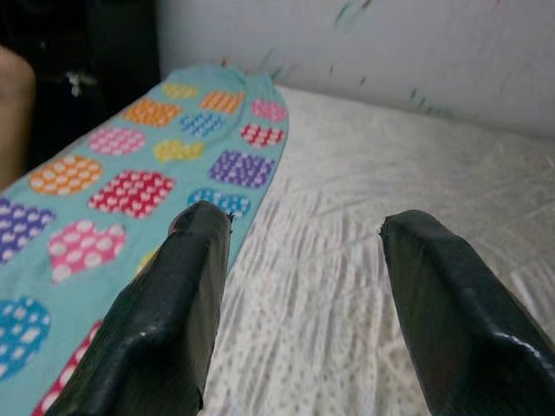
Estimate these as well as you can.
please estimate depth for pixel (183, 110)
Around 104.1 centimetres
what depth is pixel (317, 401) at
Around 44.5 centimetres
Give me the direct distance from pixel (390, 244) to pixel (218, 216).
Around 4.9 centimetres
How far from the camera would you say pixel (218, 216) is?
Around 8.9 centimetres
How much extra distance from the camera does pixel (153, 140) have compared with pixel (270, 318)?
Around 36.5 centimetres
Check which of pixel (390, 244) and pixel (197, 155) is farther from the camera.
Pixel (197, 155)
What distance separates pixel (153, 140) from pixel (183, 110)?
Around 18.8 centimetres
